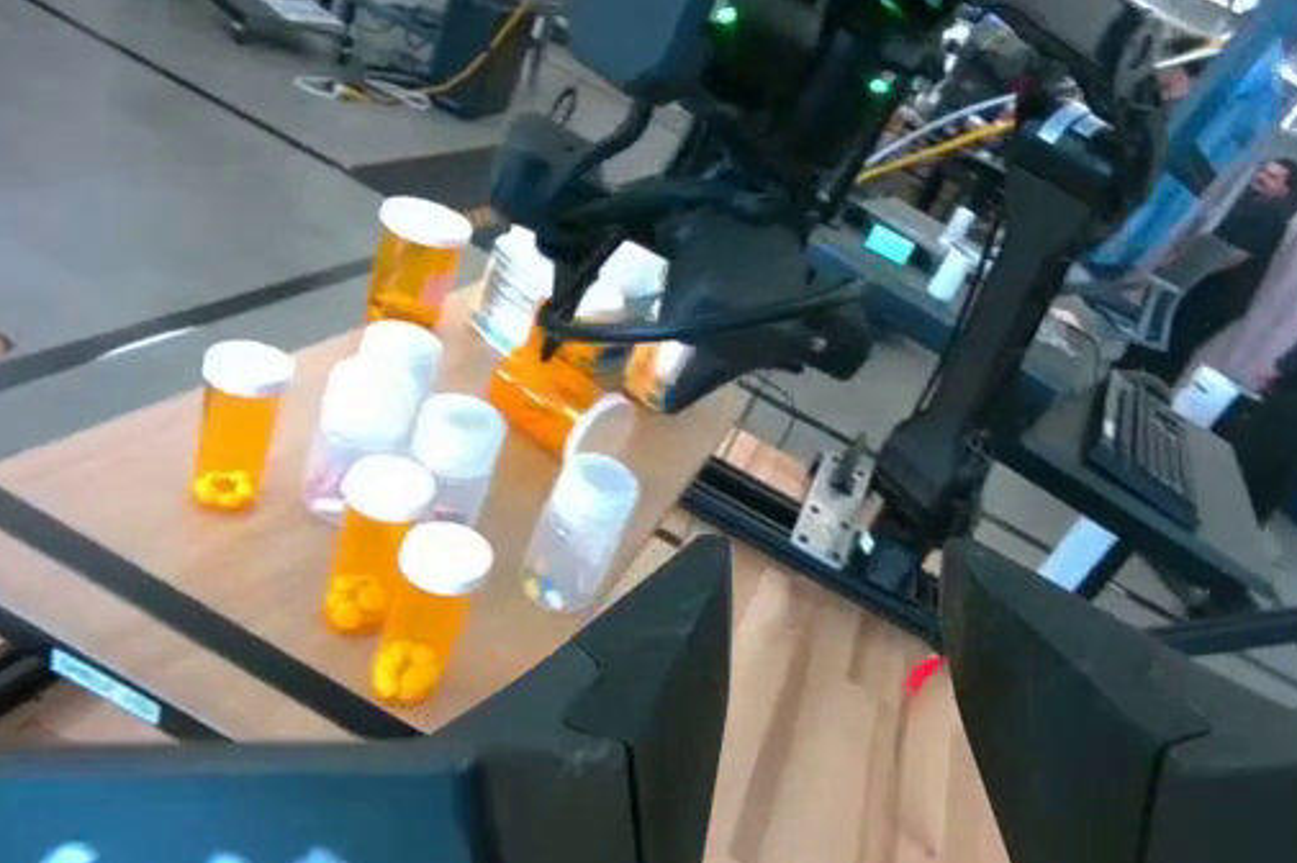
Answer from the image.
The camera sees the white cap at pixel (445, 556) at a depth of 25cm.
To fit around the white cap at pixel (445, 556), the fingers should spread 3cm.
